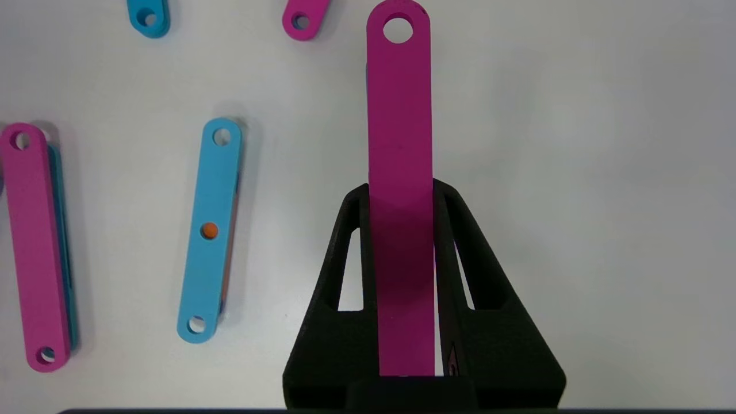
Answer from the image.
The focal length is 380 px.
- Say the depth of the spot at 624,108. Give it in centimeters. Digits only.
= 22.5
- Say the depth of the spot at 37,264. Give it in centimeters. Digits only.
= 19.2
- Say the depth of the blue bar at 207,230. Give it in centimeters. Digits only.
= 20.1
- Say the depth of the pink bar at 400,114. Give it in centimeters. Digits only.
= 12.4
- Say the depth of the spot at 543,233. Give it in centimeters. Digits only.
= 22.2
